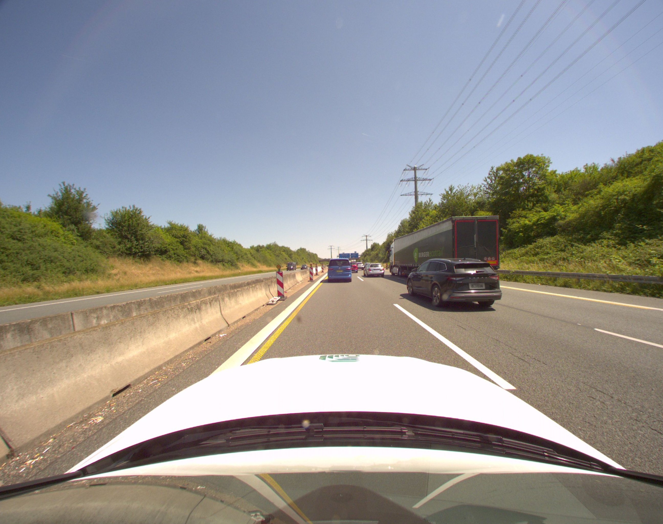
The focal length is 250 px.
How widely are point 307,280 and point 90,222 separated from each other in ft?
90.7

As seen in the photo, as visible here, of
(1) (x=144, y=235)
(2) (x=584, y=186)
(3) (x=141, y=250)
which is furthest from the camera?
(1) (x=144, y=235)

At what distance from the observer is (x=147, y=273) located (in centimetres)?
3254

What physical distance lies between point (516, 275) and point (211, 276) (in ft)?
130

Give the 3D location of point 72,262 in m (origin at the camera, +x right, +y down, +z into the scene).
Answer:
(-24.69, 0.14, 23.22)

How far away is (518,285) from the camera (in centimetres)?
1462

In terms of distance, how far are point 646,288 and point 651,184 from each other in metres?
9.41

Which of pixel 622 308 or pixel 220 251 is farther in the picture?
pixel 220 251

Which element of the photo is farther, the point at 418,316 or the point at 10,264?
the point at 10,264

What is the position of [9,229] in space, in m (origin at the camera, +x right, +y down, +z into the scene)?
(-27.07, -2.51, 20.56)

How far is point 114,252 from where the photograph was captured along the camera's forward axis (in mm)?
31295

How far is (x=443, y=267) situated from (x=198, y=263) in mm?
49836

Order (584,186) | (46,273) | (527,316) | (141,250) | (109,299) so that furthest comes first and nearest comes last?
(141,250)
(584,186)
(46,273)
(109,299)
(527,316)

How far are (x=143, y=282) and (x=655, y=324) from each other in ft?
114

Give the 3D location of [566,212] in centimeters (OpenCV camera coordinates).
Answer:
(2010, -413, 2167)

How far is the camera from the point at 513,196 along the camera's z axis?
1186 inches

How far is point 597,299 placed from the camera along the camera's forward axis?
9.08 metres

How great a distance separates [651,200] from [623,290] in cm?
883

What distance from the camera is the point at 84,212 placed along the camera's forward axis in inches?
1087

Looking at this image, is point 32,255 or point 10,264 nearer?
point 10,264

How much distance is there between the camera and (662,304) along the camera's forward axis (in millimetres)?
7854

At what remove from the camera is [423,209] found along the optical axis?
60.1m

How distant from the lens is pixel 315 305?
8973 millimetres
